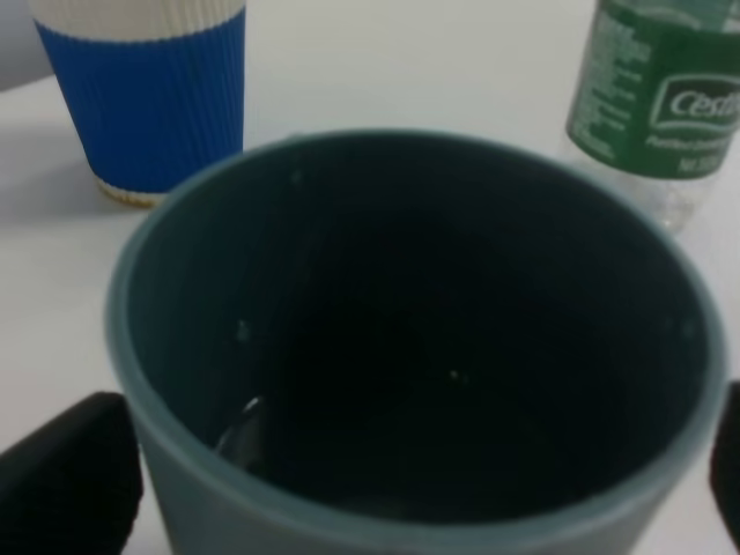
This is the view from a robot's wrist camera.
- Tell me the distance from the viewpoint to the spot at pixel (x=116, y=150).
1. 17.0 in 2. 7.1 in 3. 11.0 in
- 3.
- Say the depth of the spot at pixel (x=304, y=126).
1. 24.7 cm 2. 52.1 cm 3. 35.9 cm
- 3.
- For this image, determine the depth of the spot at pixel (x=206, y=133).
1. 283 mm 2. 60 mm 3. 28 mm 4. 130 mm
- 1.
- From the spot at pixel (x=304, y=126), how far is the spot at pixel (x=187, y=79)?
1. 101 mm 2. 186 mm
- 1.
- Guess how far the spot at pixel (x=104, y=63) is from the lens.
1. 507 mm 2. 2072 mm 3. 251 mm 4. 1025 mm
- 3.
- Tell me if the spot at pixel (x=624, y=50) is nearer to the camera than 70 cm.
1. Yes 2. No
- 1.
